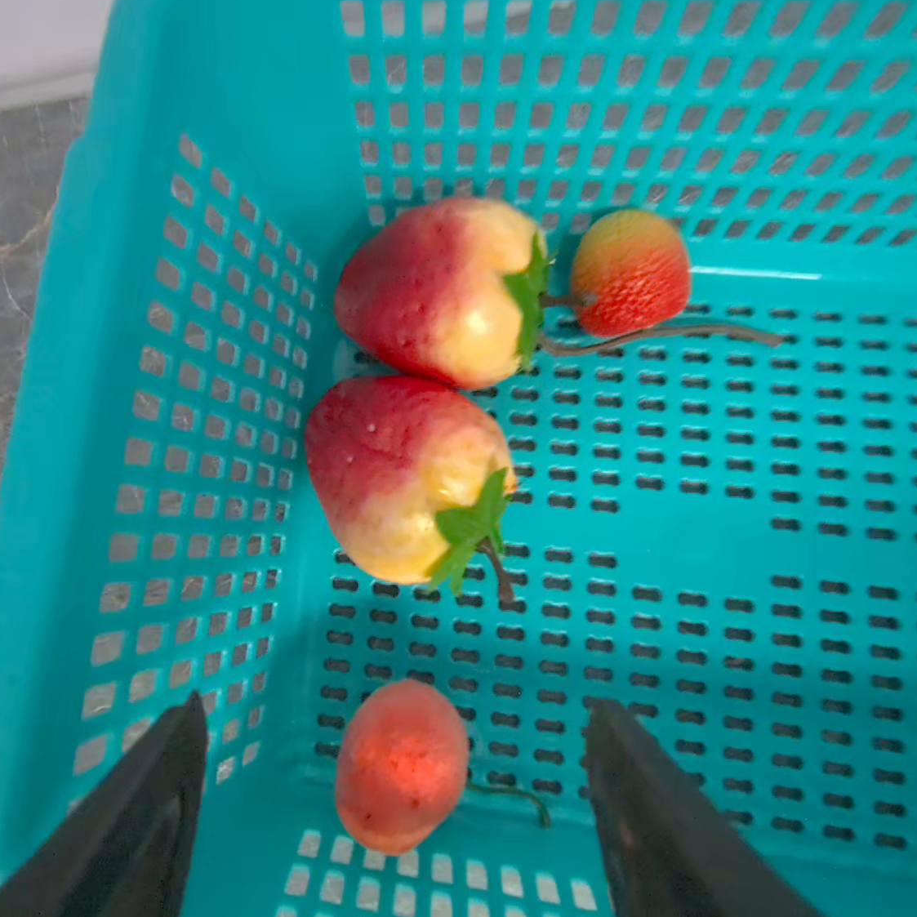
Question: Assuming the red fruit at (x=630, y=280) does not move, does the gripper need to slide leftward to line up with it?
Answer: No

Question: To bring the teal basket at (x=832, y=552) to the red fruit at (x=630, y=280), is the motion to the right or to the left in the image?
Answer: left

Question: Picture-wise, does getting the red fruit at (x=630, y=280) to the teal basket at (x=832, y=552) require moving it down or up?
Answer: down

